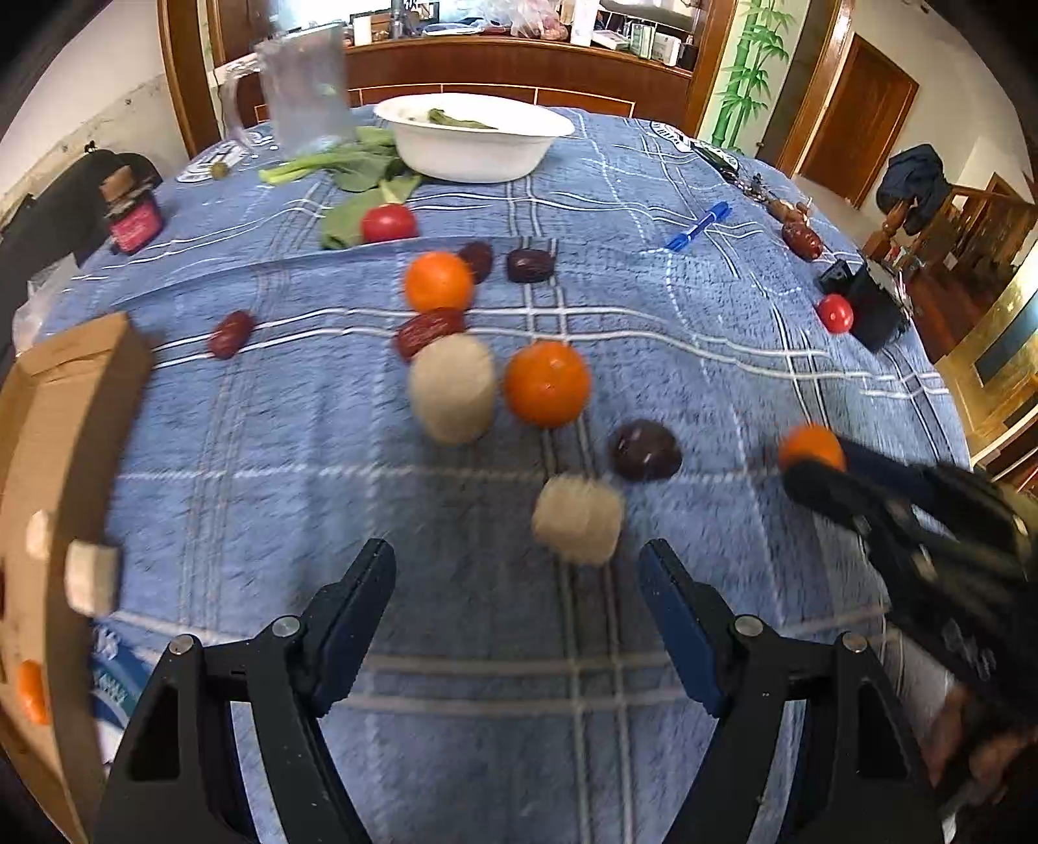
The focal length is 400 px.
### If a tool sweeps the orange at (545,376) rightward in the camera image, does the orange at (545,376) get closer to the dark red date at (235,326)?
no

### If someone accidentally deleted half the image and the dark red date at (235,326) survived, which half went, right or left?
right

